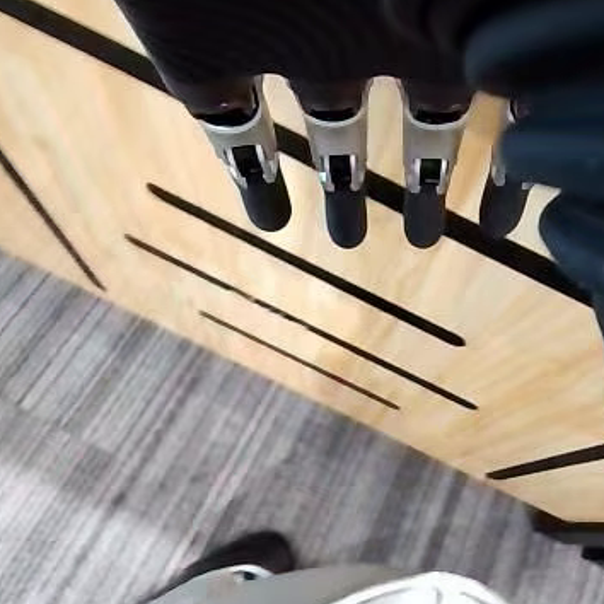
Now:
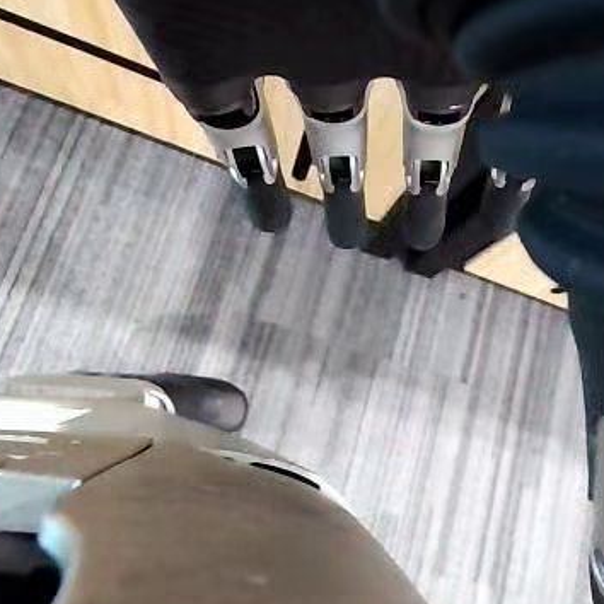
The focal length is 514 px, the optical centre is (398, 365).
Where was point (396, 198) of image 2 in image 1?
[599, 519]
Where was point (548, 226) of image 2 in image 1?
on the gripper
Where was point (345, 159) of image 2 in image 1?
on the gripper
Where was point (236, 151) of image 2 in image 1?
on the gripper
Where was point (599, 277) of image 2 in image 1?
on the gripper
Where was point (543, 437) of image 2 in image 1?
out of view
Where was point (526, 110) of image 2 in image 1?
on the gripper
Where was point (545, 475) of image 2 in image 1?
out of view
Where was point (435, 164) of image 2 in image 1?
on the gripper
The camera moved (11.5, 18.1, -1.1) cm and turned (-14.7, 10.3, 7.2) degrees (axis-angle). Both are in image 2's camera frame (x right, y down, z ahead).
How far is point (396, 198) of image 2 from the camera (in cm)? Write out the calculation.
In image 1: (599, 519)
Lens distortion: small
Corrected for the turn = (599, 519) rotated by (14.7, -10.3, -7.2) degrees = (501, 360)
Disparity in y = 360 - 198 = 162 px
Pixels from centre = 360 - 365 = -5 px
Depth = (focal length · move down - pixels from centre · move ahead) / disparity = (514 · 18.1 - (-5) · (-1.1)) / 162 = (9303.4 - 5.5) / 162 = 9297.9 / 162 = 57.4 cm
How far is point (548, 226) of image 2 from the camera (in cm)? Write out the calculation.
In image 1: it moves with the camera, so can't triangulate
Depth by eye ≈ 7.3 cm
